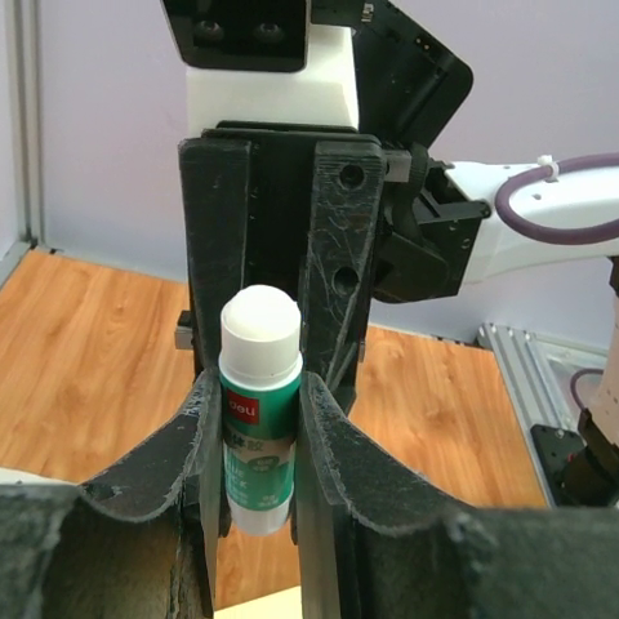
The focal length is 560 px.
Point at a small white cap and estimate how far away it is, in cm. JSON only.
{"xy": [259, 316], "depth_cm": 11.9}
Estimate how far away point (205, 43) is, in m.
0.171
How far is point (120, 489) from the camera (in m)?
0.072
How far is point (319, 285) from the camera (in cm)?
18.0
